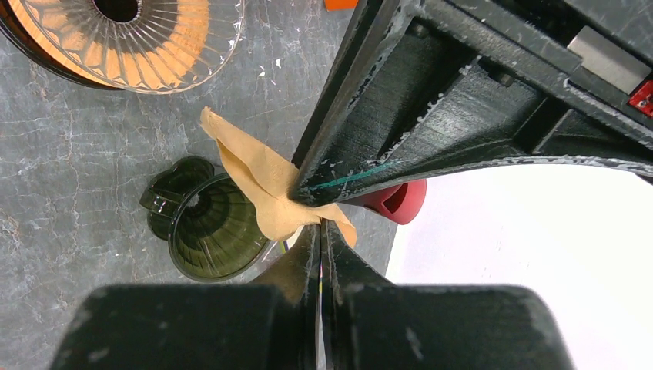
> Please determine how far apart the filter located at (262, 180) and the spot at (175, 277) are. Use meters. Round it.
0.29 meters
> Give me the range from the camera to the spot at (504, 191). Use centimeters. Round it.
57 centimeters
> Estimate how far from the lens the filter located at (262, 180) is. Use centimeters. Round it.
14 centimeters
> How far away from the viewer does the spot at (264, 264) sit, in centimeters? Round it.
45 centimeters
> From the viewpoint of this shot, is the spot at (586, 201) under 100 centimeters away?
yes
